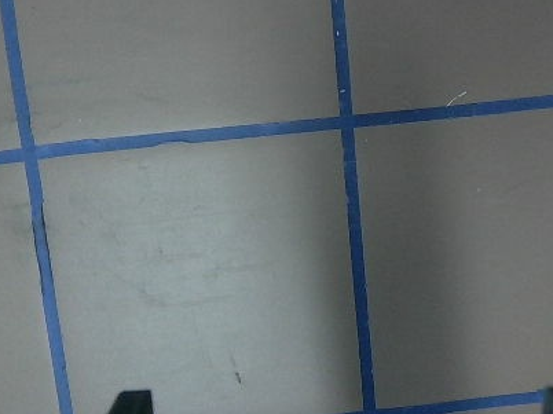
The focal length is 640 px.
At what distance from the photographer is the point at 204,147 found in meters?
0.485

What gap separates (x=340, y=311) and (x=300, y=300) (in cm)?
3.3

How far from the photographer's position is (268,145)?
485mm

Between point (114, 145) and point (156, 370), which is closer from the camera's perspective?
point (114, 145)

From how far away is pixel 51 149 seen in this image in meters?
0.483

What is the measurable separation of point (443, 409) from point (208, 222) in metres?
0.245

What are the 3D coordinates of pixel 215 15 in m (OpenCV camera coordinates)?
(-0.045, -0.142, 0.467)

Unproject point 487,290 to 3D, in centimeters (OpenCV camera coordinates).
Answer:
(16.8, 6.7, 50.7)

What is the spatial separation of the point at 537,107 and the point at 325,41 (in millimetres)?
171

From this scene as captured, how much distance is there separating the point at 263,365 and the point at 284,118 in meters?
0.197

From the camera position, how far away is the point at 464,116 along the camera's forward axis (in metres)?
0.482

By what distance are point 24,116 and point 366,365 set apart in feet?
1.076

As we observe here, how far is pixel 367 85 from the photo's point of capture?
18.79 inches

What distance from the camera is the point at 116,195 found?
490 millimetres

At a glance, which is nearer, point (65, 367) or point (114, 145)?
point (114, 145)

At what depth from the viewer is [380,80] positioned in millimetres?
477

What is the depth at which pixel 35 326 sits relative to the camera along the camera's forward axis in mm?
507

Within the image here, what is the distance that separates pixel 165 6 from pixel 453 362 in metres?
0.358

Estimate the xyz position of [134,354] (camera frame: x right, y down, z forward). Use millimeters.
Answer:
(-112, 116, 513)

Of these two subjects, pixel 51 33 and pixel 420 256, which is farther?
pixel 420 256

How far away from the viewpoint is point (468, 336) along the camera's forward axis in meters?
0.513
